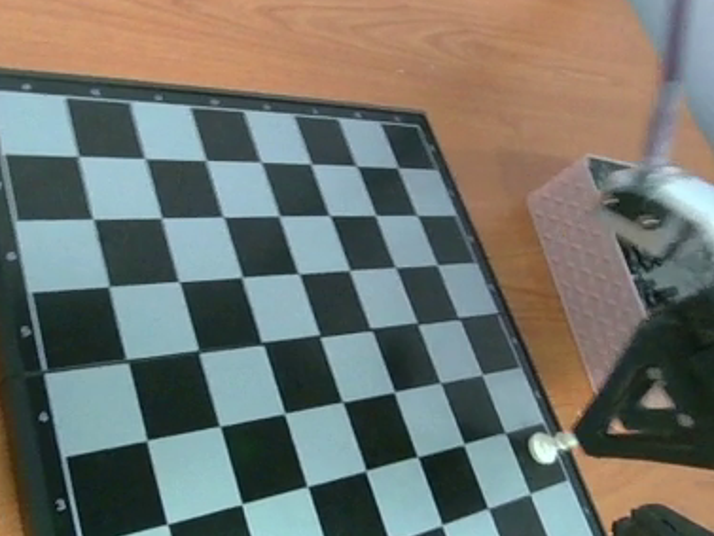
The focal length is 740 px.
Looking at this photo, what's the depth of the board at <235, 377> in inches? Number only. 12.1
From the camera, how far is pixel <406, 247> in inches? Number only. 16.0
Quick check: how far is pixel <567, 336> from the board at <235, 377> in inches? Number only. 9.9
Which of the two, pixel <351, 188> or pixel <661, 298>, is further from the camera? pixel <661, 298>
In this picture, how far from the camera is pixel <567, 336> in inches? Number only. 18.9
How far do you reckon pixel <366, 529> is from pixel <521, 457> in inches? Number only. 4.3
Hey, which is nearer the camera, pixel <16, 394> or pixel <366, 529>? pixel <16, 394>
